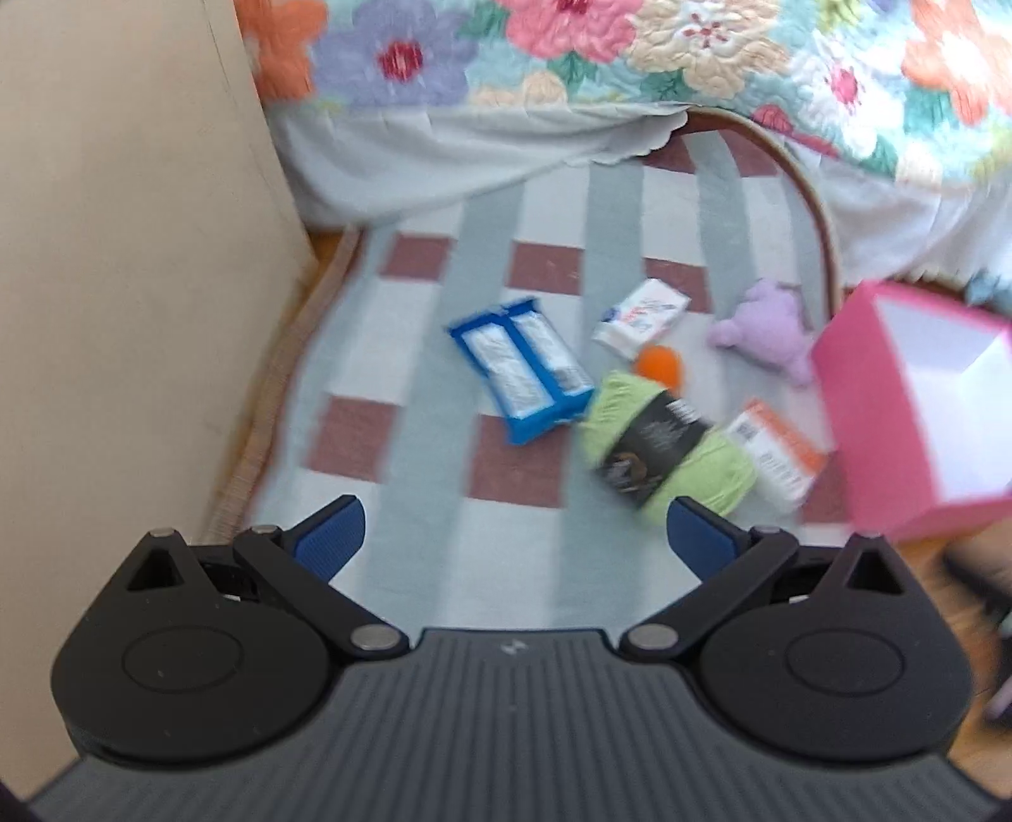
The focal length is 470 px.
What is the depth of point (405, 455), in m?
0.35
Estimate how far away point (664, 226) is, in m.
0.49
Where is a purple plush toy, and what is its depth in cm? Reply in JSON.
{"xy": [764, 329], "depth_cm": 37.8}
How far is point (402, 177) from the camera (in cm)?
46.3
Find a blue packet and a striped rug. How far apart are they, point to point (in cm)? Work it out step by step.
Blue packet: at (532, 401), depth ≈ 34.8 cm
Striped rug: at (486, 532), depth ≈ 32.2 cm
Offset in the image plane ≈ 9.7 cm
Depth offset = 34.8 - 32.2 = 2.6 cm
Straight-line distance = √(offset in the image plane² + depth offset²) = √(9.7² + 2.6²) = 10.0 cm
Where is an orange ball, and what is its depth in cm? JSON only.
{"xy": [658, 363], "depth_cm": 35.6}
